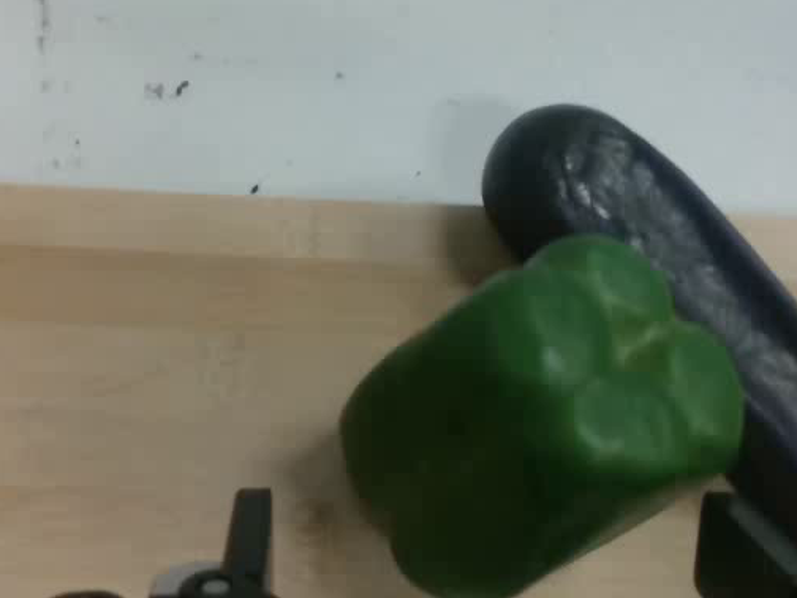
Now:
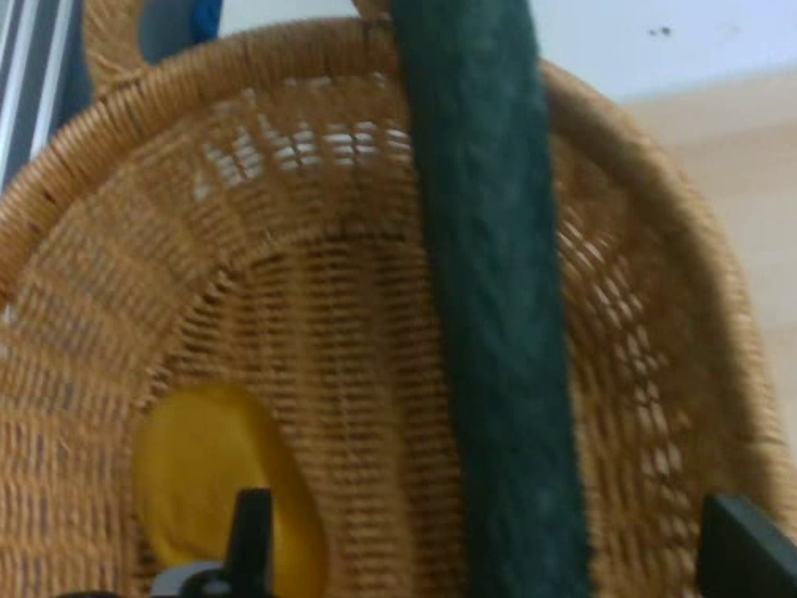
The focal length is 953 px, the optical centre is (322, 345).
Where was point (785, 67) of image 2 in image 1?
[11, 180]
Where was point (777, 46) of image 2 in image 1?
[12, 154]
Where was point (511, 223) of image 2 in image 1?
out of view
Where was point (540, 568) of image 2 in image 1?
out of view
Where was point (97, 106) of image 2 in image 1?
out of view
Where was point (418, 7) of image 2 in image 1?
out of view
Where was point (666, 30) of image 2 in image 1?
out of view
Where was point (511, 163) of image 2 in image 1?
out of view
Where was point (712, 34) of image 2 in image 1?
out of view
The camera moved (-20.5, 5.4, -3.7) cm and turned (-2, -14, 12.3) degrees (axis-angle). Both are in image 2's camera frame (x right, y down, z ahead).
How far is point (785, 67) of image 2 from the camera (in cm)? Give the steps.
In image 1: (11, 180)
Lens distortion: small
Without the rotation = (11, 180) rotated by (2, 14, -12.3) degrees = (222, 198)
Disparity in x = 222 − 785 = -563 px
Pixels from centre = 222 − 322 = -100 px
Depth = (focal length × move right − pixels from centre × move ahead) ÷ disparity = (953 × (-20.5) − (-100) × (-3.7)) ÷ (-563) = (-19536.5 − 370) ÷ (-563) = -19906.5 ÷ (-563) = 35.4 cm
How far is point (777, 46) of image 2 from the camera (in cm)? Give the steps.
In image 1: (12, 154)
Lens distortion: small
Without the rotation = (12, 154) rotated by (2, 14, -12.3) degrees = (217, 173)
Disparity in x = 217 − 777 = -560 px
Pixels from centre = 217 − 322 = -105 px
Depth = (focal length × move right − pixels from centre × move ahead) ÷ disparity = (953 × (-20.5) − (-105) × (-3.7)) ÷ (-560) = (-19536.5 − 388.5) ÷ (-560) = -19925 ÷ (-560) = 35.6 cm
